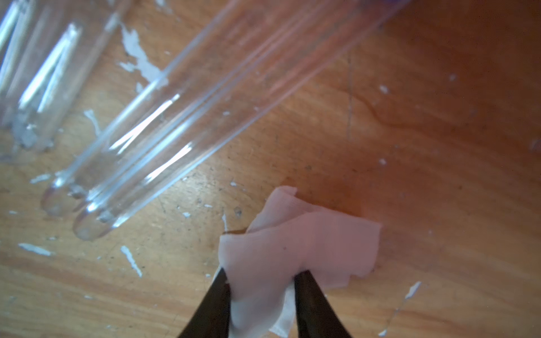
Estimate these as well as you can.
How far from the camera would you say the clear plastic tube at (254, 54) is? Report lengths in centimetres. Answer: 6.8
